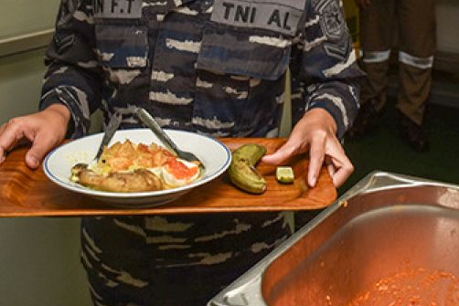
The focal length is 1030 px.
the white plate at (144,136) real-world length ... 0.9 ft
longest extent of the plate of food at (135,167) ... 0.9 ft
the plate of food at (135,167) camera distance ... 4.8 ft
